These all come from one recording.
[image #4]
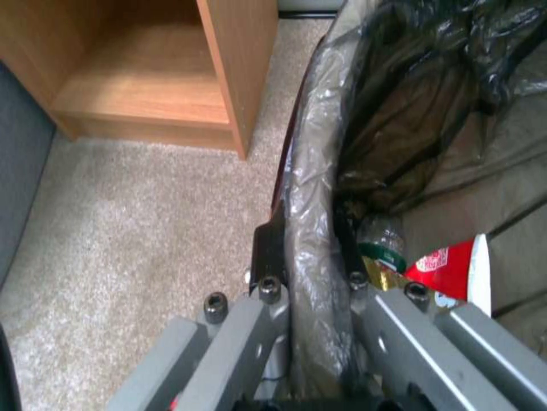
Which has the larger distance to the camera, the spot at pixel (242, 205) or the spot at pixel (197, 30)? spot at pixel (197, 30)
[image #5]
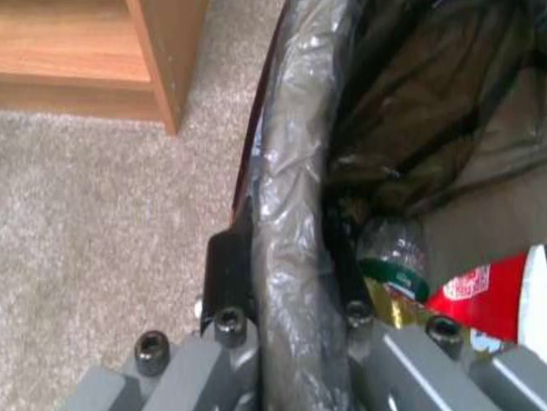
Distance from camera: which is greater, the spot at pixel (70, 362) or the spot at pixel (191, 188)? spot at pixel (191, 188)
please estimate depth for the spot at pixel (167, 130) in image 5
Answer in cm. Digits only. 49.8
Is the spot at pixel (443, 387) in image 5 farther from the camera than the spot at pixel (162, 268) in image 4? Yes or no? No.
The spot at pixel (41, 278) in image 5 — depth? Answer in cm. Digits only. 43.7
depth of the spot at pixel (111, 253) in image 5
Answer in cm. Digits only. 44.6
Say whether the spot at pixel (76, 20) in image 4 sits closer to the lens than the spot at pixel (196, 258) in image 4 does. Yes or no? No.
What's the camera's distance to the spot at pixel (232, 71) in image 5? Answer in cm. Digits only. 53.4
